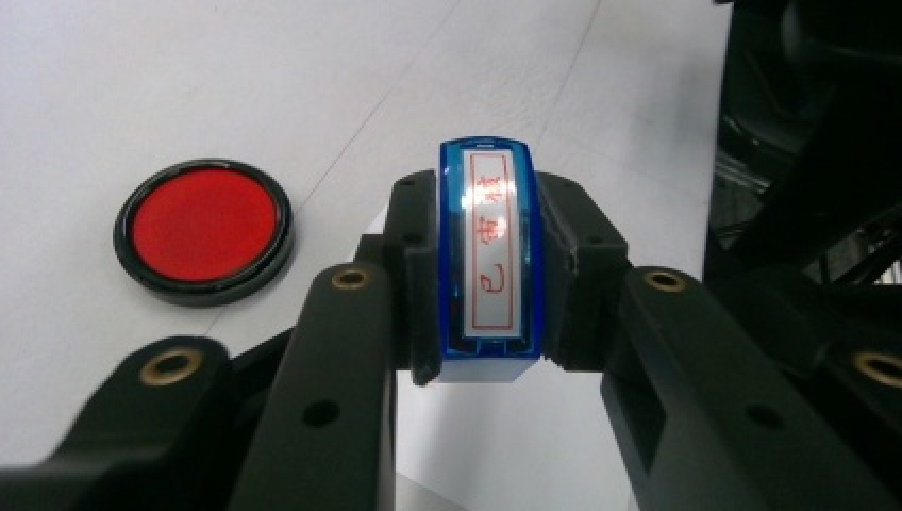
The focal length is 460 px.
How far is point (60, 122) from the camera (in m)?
0.22
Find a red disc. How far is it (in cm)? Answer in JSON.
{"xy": [205, 218], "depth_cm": 19.5}
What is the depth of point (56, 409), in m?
0.16
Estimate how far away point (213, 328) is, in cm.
18.4
